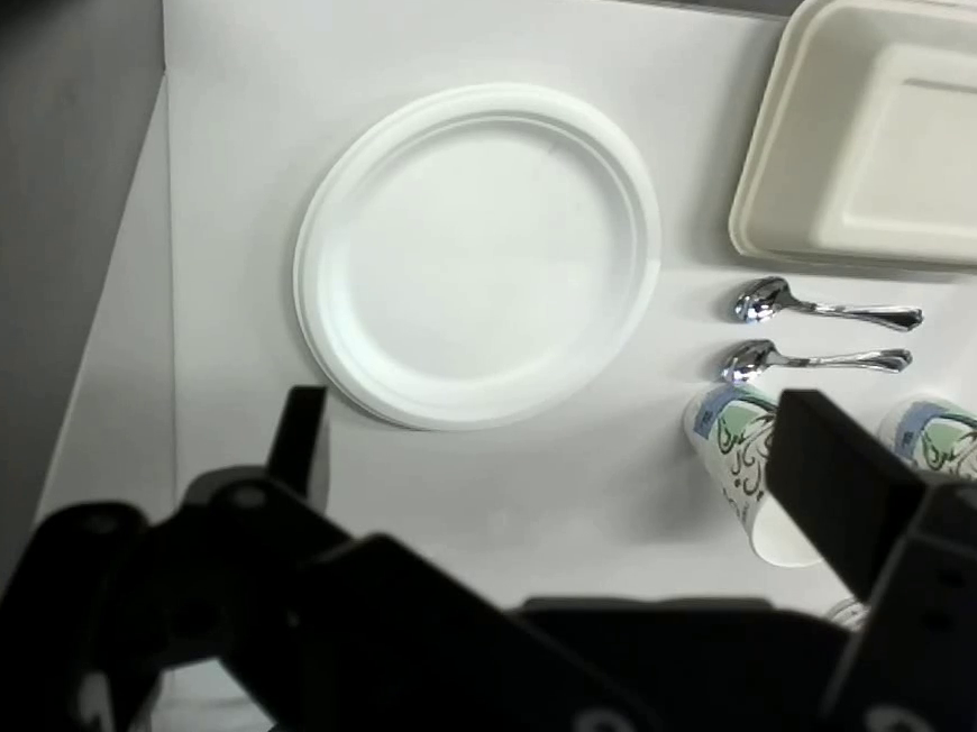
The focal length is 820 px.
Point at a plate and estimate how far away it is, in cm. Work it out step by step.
Pixel: (487, 249)
Opposite edges: (296, 312), (655, 203)
Size in the image = √((655 − 296)² + (312 − 203)²) = 375 px
Real size ≈ 22.2 cm
Depth = focal length × real size ÷ size in the image = 820 × 22.2 ÷ 375 = 48.5 cm
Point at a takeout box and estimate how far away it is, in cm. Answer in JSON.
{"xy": [959, 148], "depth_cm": 44.5}
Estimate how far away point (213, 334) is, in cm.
49.4
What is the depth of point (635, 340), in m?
0.550
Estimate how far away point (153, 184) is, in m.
0.424
